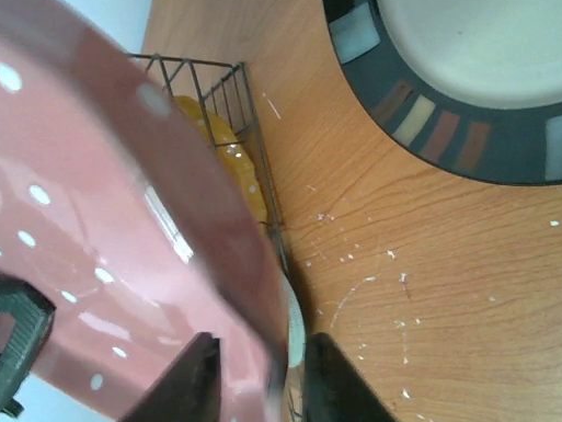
How much larger is the depth of the spot at pixel (358, 156) than that of the spot at pixel (547, 344)? Roughly is fine. Tell me briefly.
8 cm more distance.
How much larger is the depth of the spot at pixel (342, 120) than that of the spot at pixel (554, 9)? Roughly is fine. Tell me briefly.
14 cm more distance.
How much larger is the depth of the spot at pixel (382, 6) than that of the spot at pixel (98, 391)? Roughly is fine. Tell me briefly.
5 cm more distance.
What's the camera's distance to the spot at pixel (428, 286)? Roughly is fine. Answer in a sentence.
It's about 28 cm away.
how far is the spot at pixel (358, 156) from the spot at pixel (382, 6) in real life
Roughly is fine. Tell me briefly.
Best guess: 10 cm.
What's the spatial distance between the spot at pixel (98, 391) and the spot at pixel (547, 344)? Roughly is fine. Answer in a sentence.
That's roughly 22 cm.
What distance separates the spot at pixel (554, 9) from the spot at pixel (428, 286)? Roughly is fine. Answer in a sentence.
I get 17 cm.
